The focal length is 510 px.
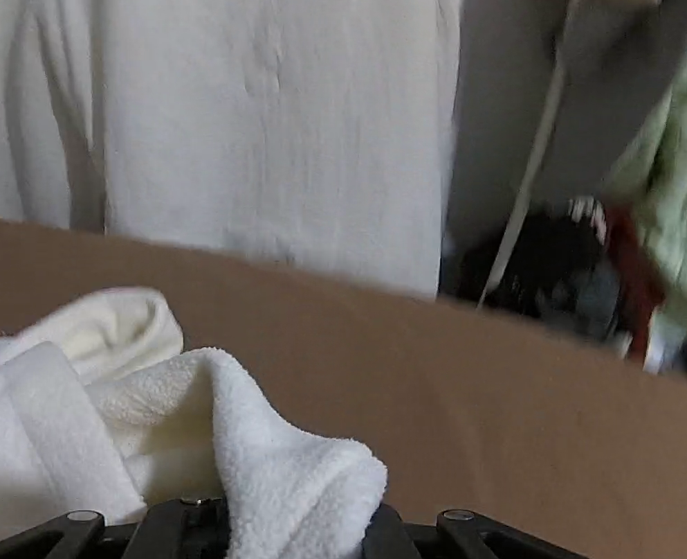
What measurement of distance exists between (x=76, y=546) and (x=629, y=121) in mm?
958

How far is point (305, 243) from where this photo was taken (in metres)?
0.745

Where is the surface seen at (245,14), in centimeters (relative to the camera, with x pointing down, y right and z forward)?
(-37.0, -11.9, 63.7)

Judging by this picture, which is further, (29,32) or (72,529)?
(29,32)

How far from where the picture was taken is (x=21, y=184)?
68.1cm

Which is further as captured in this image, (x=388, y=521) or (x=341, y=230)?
(x=341, y=230)

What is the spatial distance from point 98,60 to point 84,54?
0.92 inches

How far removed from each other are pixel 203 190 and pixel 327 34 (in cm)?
28.4

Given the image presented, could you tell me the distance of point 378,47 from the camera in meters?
0.689

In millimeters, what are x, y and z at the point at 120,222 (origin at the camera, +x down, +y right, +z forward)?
(-86, -298, 654)

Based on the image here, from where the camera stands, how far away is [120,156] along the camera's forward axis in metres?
0.630

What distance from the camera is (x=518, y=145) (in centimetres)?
87.9

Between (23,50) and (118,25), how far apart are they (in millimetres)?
164

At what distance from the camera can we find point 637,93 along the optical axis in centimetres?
74.3

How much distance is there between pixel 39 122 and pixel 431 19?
58.6 cm

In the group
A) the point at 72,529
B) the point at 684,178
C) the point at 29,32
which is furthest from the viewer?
the point at 684,178

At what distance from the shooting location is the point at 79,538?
0.230 feet

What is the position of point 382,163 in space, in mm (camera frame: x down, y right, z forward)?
(-168, 59, 732)

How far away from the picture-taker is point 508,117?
872 mm

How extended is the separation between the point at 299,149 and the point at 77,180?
0.325 meters

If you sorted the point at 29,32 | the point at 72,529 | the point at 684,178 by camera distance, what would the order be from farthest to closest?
the point at 684,178
the point at 29,32
the point at 72,529

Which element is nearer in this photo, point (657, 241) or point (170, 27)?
point (170, 27)

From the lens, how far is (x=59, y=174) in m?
0.675
